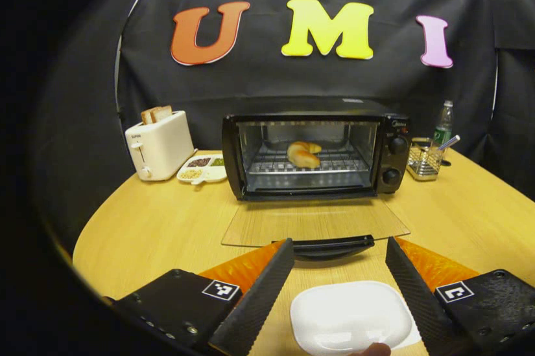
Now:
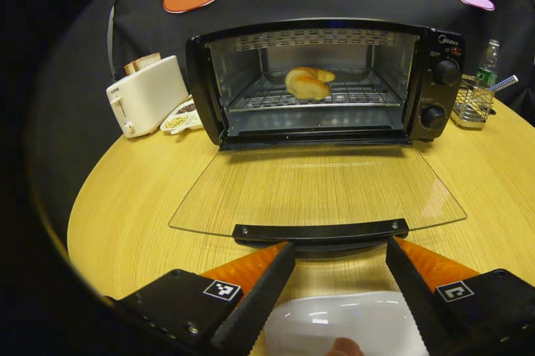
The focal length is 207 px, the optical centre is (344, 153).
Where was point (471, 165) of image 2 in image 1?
[424, 207]
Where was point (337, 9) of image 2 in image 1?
[321, 78]
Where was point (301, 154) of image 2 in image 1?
[300, 205]
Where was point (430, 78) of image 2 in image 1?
[387, 151]
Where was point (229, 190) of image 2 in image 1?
[251, 229]
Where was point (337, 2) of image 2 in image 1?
[321, 71]
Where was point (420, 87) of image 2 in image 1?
[381, 157]
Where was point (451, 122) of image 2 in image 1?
[408, 177]
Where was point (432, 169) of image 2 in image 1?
[394, 213]
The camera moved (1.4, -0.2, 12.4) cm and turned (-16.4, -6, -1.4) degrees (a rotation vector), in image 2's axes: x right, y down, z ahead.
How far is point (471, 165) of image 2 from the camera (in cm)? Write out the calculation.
In image 1: (424, 207)
Lens distortion: too large to triangulate
Estimated depth ≈ 26.6 cm
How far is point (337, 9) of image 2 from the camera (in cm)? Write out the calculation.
In image 1: (321, 78)
Lens distortion: too large to triangulate
Estimated depth ≈ 45.8 cm
